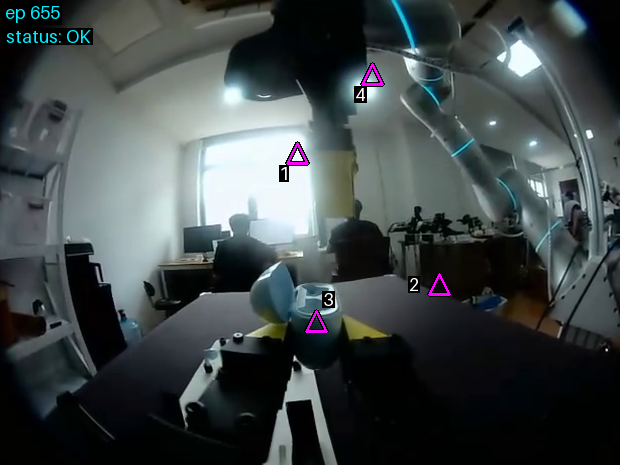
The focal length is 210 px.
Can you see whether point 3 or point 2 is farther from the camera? Point 2
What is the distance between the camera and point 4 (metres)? ~1.74 m
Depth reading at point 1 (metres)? ~2.71 m
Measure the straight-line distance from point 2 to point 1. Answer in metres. ~2.29 m
